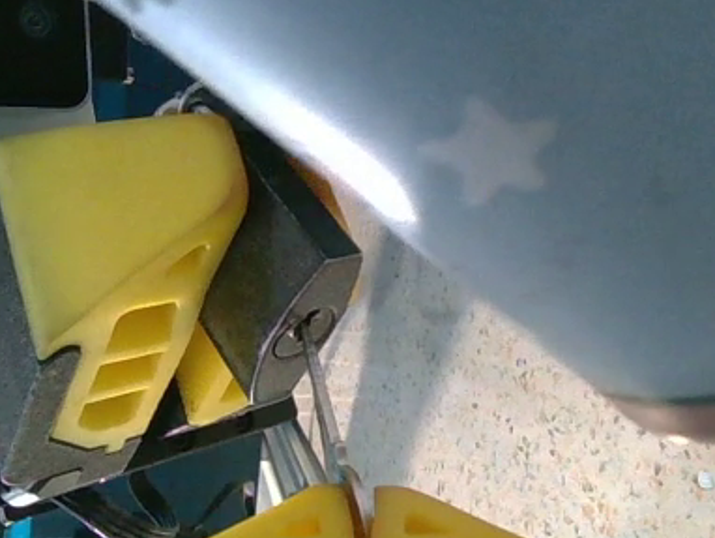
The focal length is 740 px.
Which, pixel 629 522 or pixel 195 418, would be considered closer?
pixel 195 418

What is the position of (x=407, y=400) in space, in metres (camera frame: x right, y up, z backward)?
(0.023, -0.060, -0.340)

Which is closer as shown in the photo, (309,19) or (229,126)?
(309,19)

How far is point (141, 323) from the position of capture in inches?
4.29

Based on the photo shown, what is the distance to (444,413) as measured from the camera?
29.5 cm

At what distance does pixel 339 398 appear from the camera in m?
0.463

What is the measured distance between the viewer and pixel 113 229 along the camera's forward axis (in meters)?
0.099

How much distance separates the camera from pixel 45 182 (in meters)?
0.102

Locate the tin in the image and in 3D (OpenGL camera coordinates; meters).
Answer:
(596,81), at (0.014, 0.011, -0.043)

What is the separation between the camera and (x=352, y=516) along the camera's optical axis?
0.268ft

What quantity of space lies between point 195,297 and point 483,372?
0.173 meters

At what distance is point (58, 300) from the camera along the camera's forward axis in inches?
3.87

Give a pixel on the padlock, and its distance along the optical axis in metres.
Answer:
[283, 282], 0.101 metres

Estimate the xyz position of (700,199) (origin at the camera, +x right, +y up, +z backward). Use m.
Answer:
(0.021, 0.004, -0.044)

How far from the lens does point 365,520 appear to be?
8.1 cm

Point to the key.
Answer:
(322,396)

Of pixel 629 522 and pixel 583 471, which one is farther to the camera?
pixel 583 471

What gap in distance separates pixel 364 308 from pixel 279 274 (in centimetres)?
32.6

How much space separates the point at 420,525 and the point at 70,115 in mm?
135

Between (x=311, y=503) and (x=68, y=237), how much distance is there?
4.9 centimetres
